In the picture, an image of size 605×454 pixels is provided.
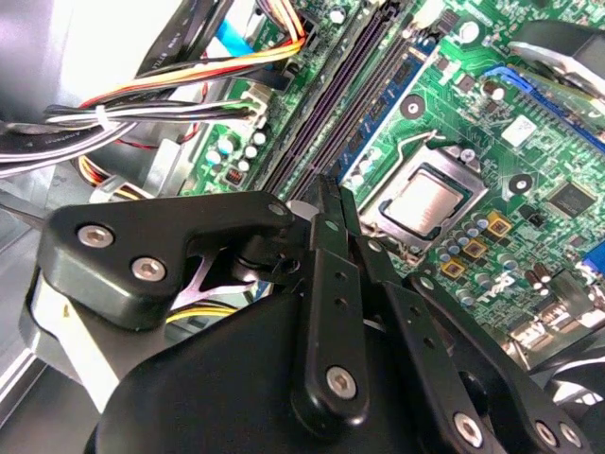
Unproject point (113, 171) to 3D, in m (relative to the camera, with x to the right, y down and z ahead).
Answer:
(-0.117, -0.032, 0.232)

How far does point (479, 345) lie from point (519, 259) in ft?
0.496

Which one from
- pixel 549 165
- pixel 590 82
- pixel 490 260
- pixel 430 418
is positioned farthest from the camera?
pixel 490 260

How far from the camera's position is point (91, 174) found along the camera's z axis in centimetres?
19.0

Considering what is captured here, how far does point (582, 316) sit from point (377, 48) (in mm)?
183

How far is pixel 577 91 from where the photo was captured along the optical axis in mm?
116

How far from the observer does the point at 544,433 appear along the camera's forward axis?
8.2 centimetres

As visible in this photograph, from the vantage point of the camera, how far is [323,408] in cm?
6.1

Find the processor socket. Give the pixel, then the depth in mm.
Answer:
[425,202], 205 mm

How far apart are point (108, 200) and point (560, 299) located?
0.268 meters

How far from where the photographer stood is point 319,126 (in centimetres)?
18.9

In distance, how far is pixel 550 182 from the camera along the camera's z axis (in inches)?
7.85

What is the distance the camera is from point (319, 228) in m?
0.121

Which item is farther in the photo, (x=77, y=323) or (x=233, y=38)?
(x=233, y=38)

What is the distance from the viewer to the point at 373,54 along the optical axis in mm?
169

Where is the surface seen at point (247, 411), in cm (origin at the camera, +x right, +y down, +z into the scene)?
(-0.9, 3.1, 6.1)

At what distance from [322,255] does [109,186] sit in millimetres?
143

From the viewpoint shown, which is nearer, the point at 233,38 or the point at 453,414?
the point at 453,414
